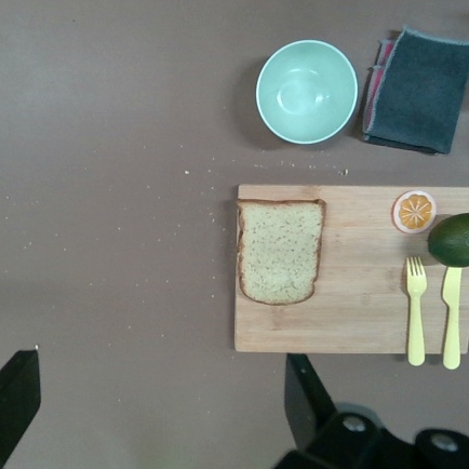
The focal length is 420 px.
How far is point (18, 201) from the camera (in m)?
0.582
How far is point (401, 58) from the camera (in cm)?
52.2
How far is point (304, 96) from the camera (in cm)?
53.5
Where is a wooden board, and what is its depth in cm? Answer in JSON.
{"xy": [362, 319], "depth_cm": 58.0}
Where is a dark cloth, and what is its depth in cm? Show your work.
Position in the image: (417, 89)
Edges: (402, 147), (428, 36)
Apparent size = sqrt((428 - 402)**2 + (147 - 36)**2) = 114 px
Physical size ~ 13.9 cm
Depth = focal length * physical size / apparent size = 420 * 13.9 / 114 = 51.2 cm
